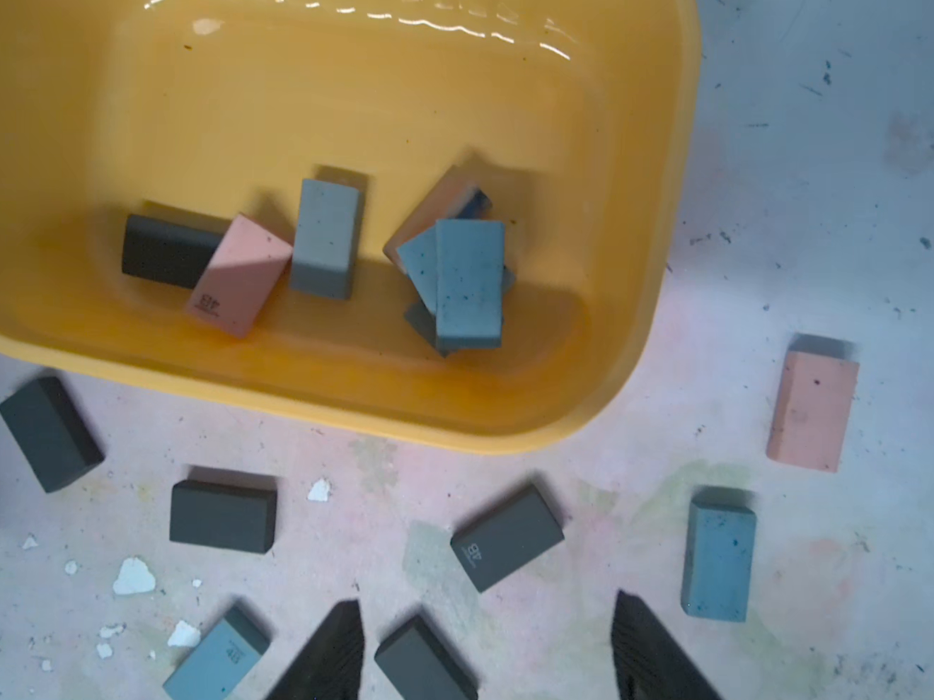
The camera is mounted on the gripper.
**Question:** If you trim the photo inward from its left edge, which gets cut off first, the pink eraser at (816, 379) or the teal eraser at (330, 202)?
**Answer:** the teal eraser

**Question:** In standard image pixel coordinates, would the check x(the teal eraser at (330, 202)) > x(the pink eraser at (816, 379)) pass?
**Answer:** no

**Question:** Which vertical line of a 3x3 composition grid lies closer to the yellow box at (174, 58): left or right?
**Answer:** left

**Question:** Which side edge of the frame is the blue eraser at (216, 665) closest to: right or left?
**Answer:** left

